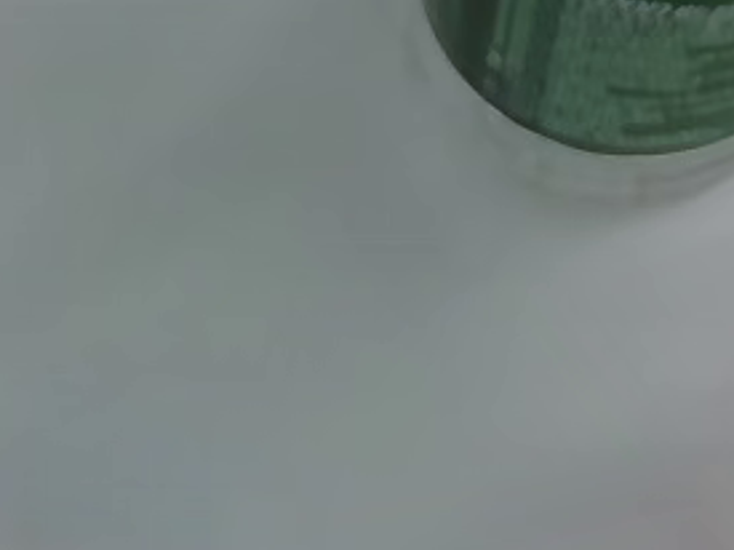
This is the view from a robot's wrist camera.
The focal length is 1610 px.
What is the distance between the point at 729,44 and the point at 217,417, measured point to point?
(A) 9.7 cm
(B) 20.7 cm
(A)
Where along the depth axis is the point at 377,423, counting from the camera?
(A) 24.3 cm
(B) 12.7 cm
(A)
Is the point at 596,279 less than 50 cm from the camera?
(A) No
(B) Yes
(B)
